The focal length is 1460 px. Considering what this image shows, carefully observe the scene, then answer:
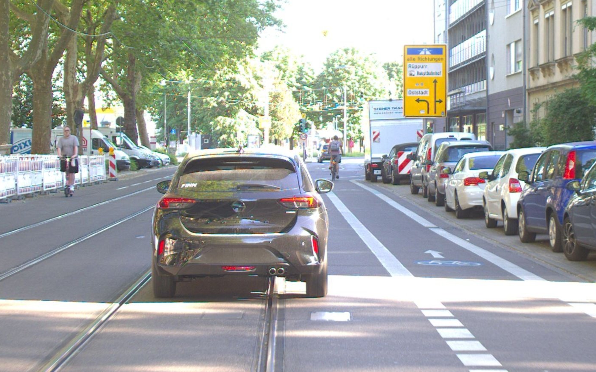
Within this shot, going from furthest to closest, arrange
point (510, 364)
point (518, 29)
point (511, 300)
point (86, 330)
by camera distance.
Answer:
point (518, 29)
point (511, 300)
point (86, 330)
point (510, 364)

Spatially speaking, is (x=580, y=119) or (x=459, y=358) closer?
(x=459, y=358)

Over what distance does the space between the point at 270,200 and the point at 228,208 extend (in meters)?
0.40

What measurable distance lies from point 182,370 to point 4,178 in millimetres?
28049

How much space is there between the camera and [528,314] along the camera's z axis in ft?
42.4

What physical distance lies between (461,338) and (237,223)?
9.39ft

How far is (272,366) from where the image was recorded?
1011cm

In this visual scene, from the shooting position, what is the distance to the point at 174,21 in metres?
78.8

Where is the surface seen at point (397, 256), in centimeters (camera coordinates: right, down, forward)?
(132, 92, 1940)

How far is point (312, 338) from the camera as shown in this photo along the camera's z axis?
11.3 m

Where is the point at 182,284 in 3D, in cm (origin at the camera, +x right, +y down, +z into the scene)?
(-107, 91, 1361)

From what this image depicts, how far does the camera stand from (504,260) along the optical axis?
61.9 feet

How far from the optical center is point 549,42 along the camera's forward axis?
6172 cm

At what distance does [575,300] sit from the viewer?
1410cm

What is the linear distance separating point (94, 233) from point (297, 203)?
11.0 m

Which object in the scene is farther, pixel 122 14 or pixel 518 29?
pixel 122 14

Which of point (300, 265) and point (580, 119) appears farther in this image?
point (580, 119)

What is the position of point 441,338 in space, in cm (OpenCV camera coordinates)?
(111, 117, 1132)

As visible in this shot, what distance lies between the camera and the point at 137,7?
251ft

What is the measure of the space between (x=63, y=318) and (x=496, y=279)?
5736mm

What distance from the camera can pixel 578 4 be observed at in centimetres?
5452

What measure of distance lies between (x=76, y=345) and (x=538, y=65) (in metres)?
54.0

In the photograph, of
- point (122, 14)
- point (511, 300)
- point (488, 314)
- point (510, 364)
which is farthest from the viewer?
point (122, 14)
